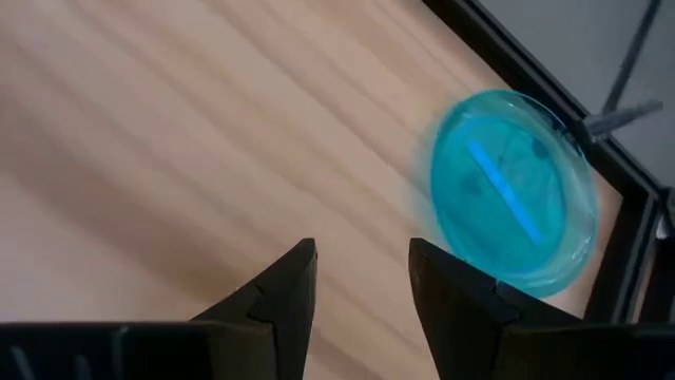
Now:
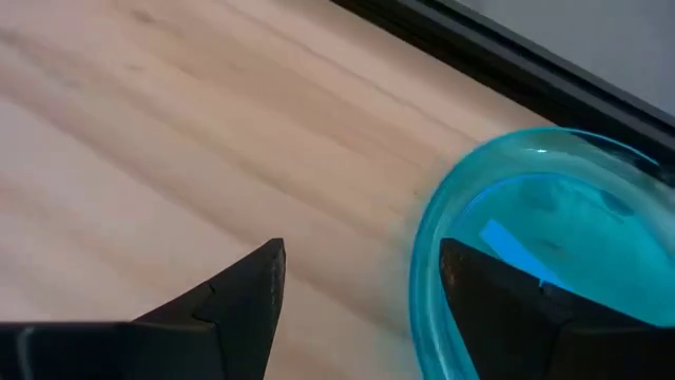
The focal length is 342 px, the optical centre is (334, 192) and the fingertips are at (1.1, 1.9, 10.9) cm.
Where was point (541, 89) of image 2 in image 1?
[506, 61]
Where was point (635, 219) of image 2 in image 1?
[549, 160]
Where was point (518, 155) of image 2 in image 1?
[493, 103]
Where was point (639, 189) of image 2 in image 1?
[553, 139]
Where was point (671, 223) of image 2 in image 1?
[565, 162]
